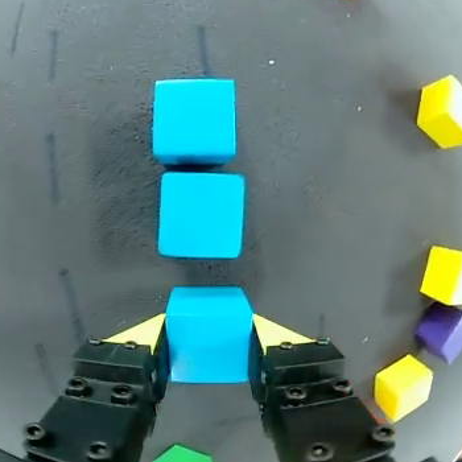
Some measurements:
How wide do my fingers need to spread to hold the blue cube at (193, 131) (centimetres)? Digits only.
3.0
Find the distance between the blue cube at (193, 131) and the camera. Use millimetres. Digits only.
98
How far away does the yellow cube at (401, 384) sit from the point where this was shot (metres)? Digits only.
0.117
